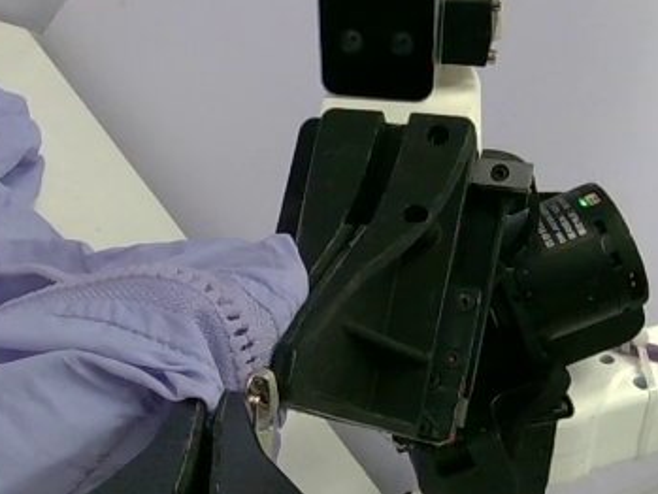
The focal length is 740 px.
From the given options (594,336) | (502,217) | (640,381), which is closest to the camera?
(502,217)

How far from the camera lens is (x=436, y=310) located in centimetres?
23.1

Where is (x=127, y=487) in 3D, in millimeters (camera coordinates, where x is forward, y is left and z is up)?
(90, 26, -31)

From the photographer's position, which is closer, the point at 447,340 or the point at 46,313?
the point at 46,313

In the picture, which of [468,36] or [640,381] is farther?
[640,381]

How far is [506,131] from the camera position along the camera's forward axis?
74.4 centimetres

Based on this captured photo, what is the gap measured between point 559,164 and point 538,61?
9.8 cm

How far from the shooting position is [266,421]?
6.15 inches

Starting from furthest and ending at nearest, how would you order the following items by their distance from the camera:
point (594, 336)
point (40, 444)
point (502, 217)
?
1. point (594, 336)
2. point (502, 217)
3. point (40, 444)

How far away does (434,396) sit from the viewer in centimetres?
22.9

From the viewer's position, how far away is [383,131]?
0.248 m

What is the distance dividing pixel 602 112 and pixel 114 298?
65.0cm

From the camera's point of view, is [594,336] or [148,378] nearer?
[148,378]

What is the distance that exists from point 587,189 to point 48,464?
249 mm

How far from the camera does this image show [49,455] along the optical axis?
136 mm

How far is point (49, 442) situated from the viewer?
136 mm

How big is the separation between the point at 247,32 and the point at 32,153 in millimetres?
305

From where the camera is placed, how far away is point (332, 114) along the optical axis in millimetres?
252

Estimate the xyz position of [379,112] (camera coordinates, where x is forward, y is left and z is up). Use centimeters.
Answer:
(24.8, -1.6, 4.3)

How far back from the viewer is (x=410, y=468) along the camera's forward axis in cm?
80.2

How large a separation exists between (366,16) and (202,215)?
605 millimetres

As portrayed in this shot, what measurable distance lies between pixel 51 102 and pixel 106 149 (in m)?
0.075

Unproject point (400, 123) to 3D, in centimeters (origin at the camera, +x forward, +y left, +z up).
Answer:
(26.8, -2.4, 4.3)
